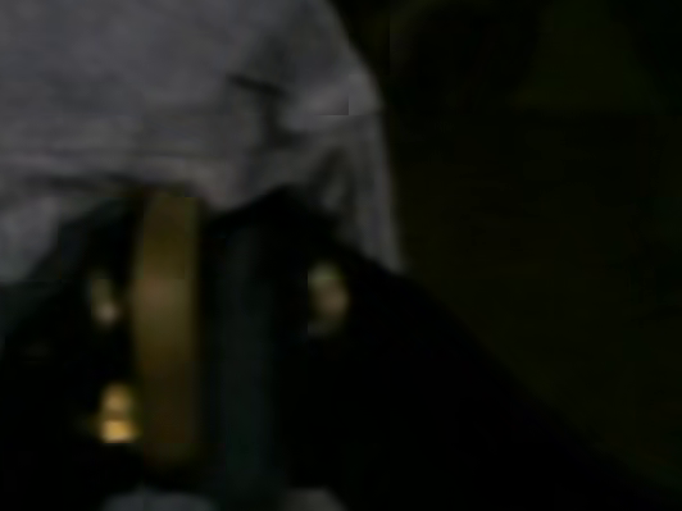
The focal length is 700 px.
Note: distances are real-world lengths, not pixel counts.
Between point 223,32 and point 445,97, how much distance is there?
34 millimetres

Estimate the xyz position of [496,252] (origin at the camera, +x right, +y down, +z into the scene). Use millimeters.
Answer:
(23, 0, 114)

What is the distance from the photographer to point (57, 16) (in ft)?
0.335

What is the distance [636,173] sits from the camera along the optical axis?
11.1cm

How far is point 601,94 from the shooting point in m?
0.109

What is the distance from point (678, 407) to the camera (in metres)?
0.120

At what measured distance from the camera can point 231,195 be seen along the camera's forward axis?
100mm

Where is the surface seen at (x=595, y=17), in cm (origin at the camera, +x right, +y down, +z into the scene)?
(3.5, -3.4, 10.6)

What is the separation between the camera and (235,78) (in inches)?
3.89

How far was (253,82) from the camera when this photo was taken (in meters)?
0.098

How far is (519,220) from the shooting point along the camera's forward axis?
113mm

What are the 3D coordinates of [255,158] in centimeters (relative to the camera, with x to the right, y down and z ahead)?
(-1.2, -1.4, 9.9)

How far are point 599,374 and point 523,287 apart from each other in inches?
0.74

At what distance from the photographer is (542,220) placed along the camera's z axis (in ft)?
0.370
